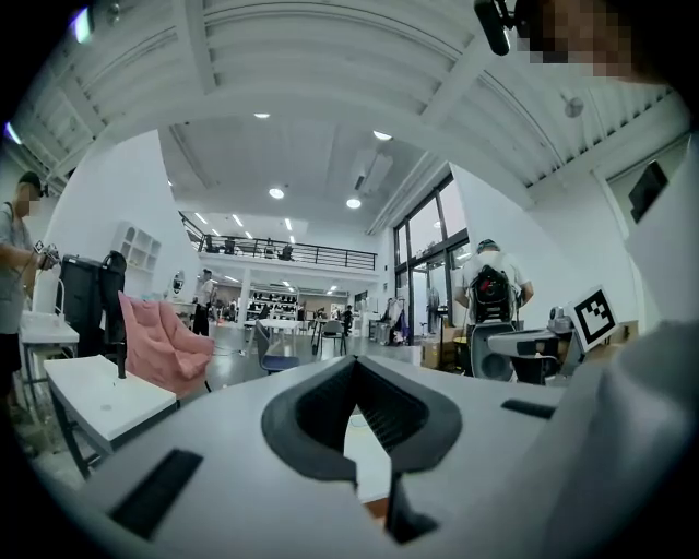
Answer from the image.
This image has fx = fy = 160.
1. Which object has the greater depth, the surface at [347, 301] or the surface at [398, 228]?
the surface at [347, 301]
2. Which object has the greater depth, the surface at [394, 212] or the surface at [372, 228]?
the surface at [372, 228]
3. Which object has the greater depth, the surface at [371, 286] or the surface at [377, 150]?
the surface at [371, 286]
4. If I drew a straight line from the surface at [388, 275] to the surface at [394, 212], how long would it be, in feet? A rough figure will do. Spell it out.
eight feet
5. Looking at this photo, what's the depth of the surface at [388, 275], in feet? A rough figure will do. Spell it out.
twenty feet
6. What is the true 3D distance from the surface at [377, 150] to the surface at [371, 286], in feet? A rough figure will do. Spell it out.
seventeen feet
